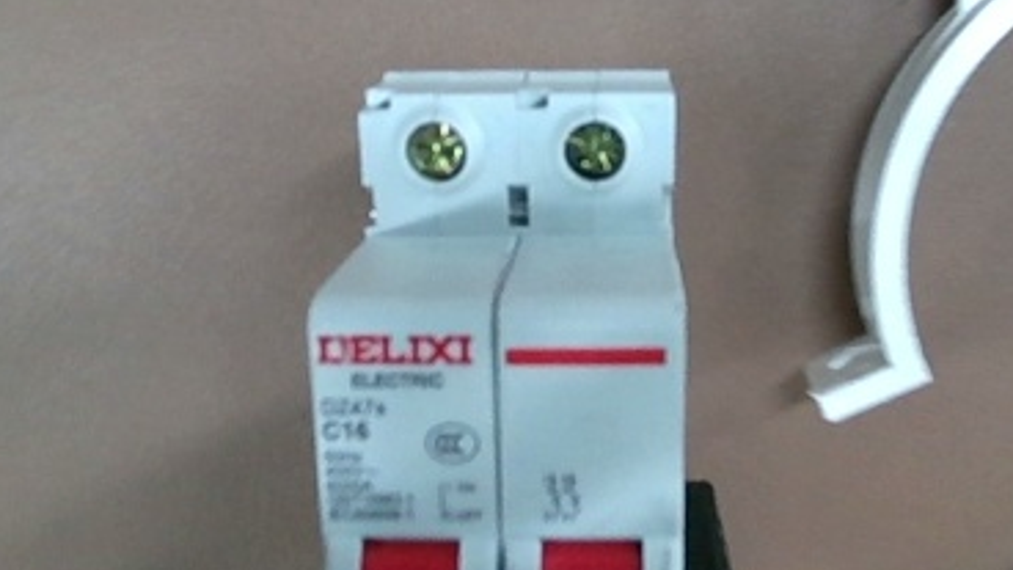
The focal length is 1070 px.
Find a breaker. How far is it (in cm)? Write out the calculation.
Pixel: (502, 326)
Opposite edges: (315, 411), (681, 411)
Apparent span = 681 - 315 = 366 px
Actual span ≈ 3.6 cm
Distance from the camera = focal length × actual span / apparent span = 1070 × 3.6 / 366 = 10.5 cm
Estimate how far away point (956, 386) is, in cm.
22.1
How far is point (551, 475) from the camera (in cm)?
10.4
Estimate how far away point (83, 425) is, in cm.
22.7
